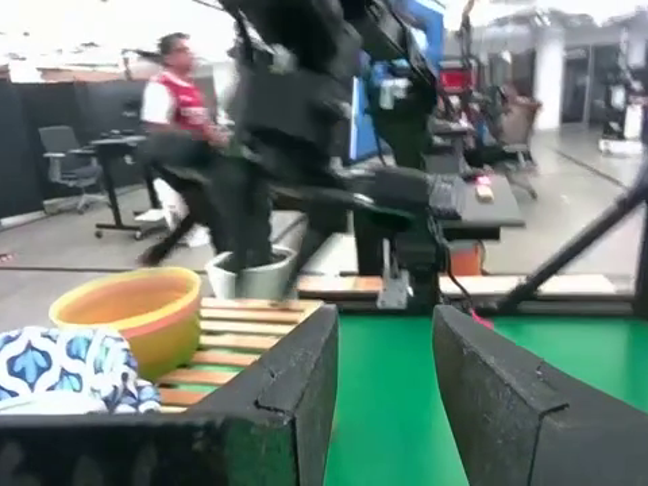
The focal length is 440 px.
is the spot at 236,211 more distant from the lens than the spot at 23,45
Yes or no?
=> no
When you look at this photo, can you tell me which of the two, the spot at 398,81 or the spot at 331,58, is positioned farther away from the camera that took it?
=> the spot at 398,81
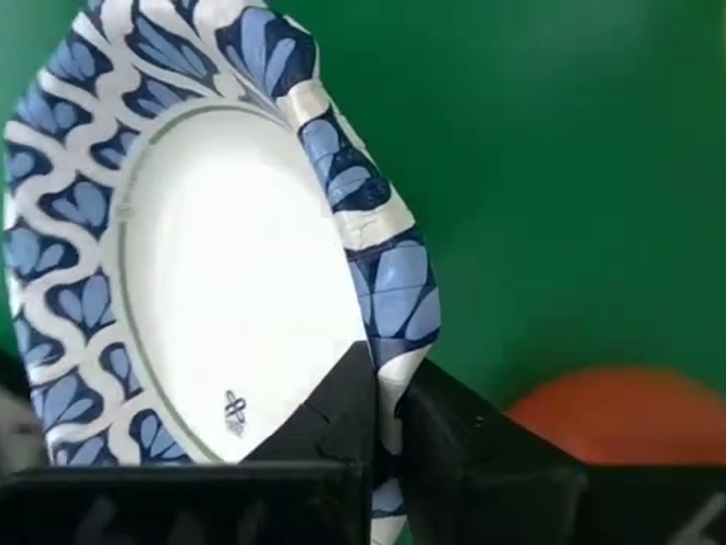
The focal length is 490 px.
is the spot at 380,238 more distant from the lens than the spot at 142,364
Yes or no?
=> no
